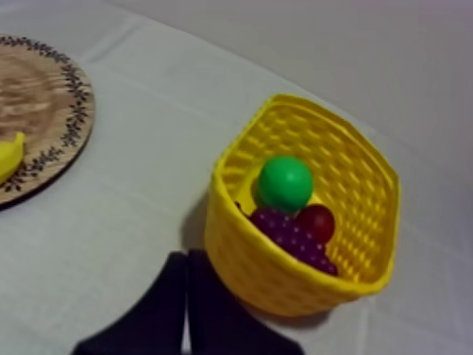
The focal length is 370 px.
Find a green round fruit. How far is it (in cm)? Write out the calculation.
Location: (283, 184)
Edge pixels: (259, 176), (313, 191)
Size in pixels = √((313 - 259)² + (191 - 176)²) = 56 px
Actual size ≈ 6.1 cm
Depth = focal length × actual size / size in pixels = 370 × 6.1 / 56 = 40.3 cm
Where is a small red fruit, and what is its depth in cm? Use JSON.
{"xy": [315, 223], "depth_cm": 36.5}
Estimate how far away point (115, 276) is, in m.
0.305
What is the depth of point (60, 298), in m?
0.274
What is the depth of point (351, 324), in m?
0.351
